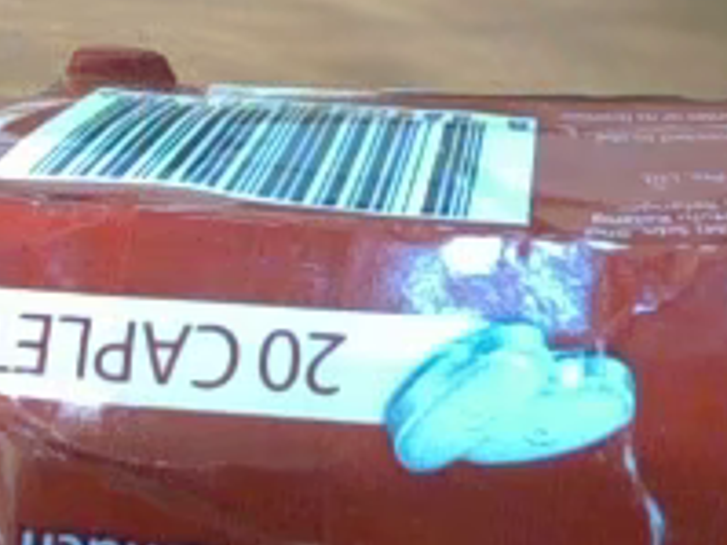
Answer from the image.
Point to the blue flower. This image doesn't seem to have a blue flower in it.
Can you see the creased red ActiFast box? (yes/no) yes
